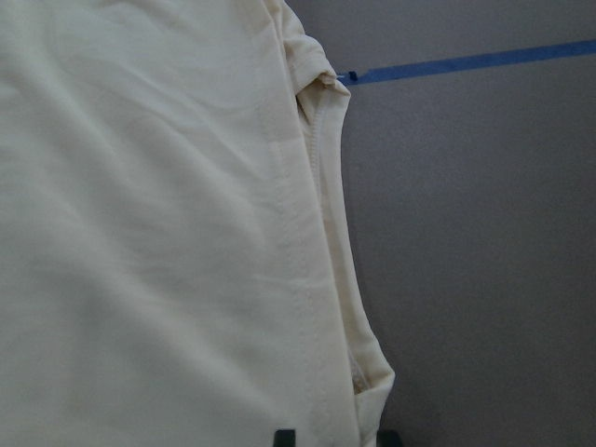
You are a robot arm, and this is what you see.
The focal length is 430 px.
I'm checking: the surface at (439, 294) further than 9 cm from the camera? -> yes
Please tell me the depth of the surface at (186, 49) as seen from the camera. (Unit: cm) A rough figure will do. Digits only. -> 27
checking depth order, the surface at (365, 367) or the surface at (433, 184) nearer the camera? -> surface at (365, 367)
